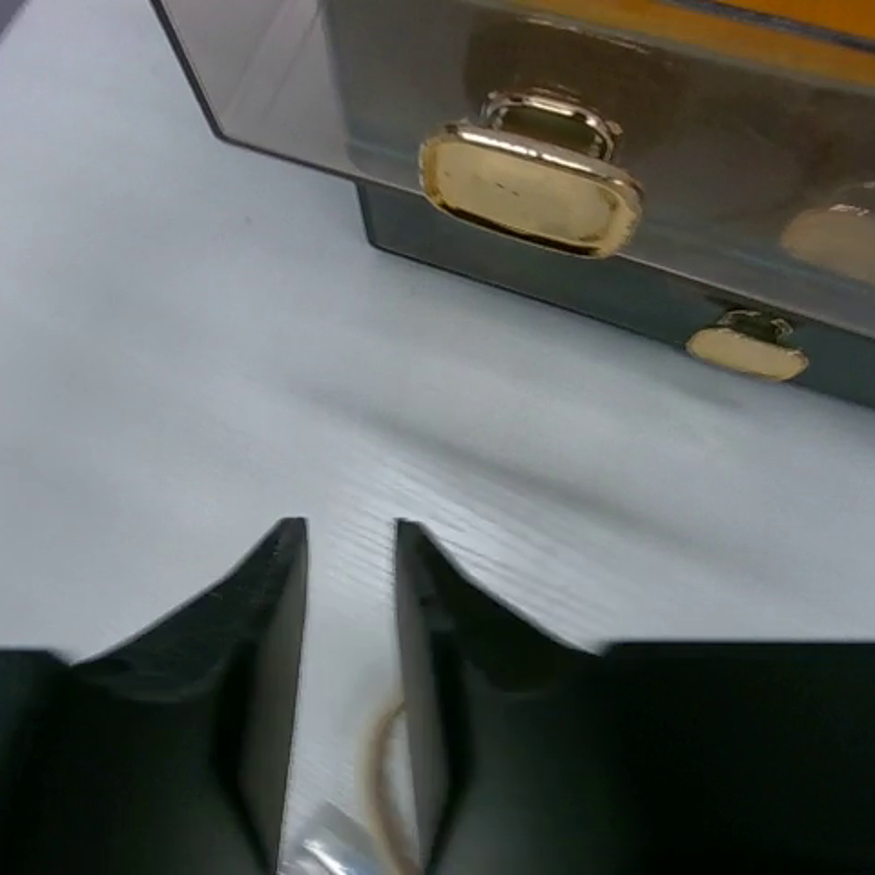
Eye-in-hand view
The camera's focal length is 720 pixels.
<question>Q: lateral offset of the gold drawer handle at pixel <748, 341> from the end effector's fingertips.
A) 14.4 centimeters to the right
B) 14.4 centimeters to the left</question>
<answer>A)</answer>
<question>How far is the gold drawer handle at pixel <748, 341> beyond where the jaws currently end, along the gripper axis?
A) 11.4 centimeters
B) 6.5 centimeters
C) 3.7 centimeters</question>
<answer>A)</answer>
